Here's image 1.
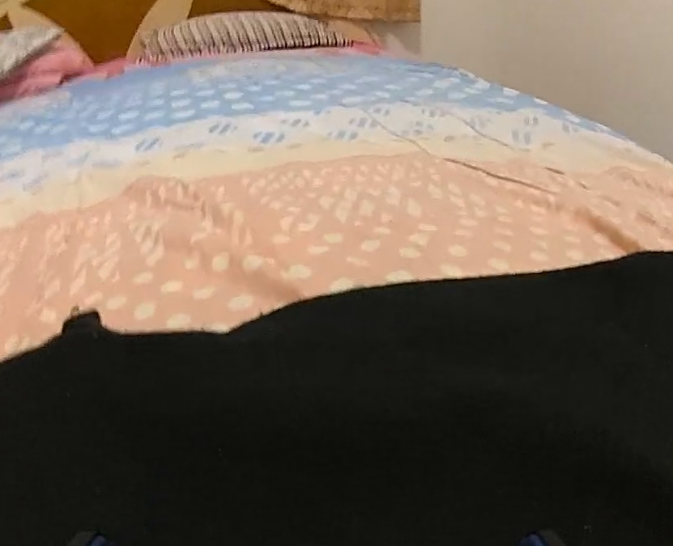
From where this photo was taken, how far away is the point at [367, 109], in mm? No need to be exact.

Around 576 mm.

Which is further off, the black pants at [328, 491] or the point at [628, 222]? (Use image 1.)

The point at [628, 222].

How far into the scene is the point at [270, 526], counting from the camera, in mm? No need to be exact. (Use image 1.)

The camera is 101 mm from the point at [270, 526].

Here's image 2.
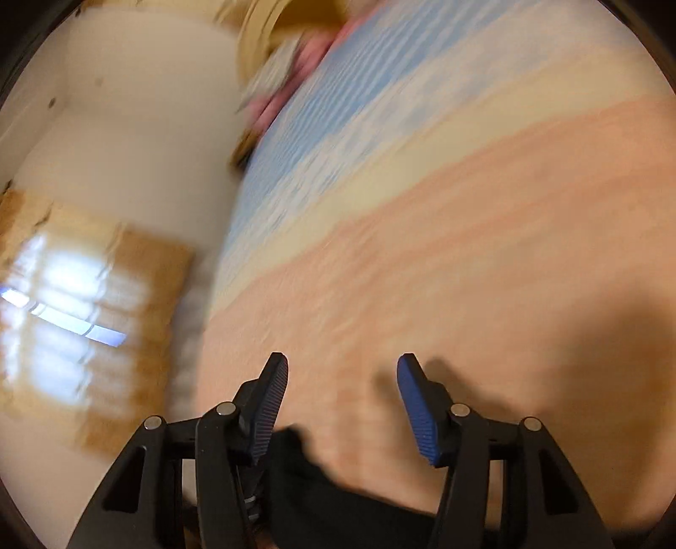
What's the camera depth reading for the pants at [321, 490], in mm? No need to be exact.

155 mm or so.

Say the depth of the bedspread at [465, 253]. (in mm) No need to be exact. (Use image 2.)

It's 146 mm away.

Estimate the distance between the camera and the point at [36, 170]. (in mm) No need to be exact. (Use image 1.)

Close to 418 mm.

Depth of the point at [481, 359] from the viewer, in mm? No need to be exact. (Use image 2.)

I'd say 113 mm.

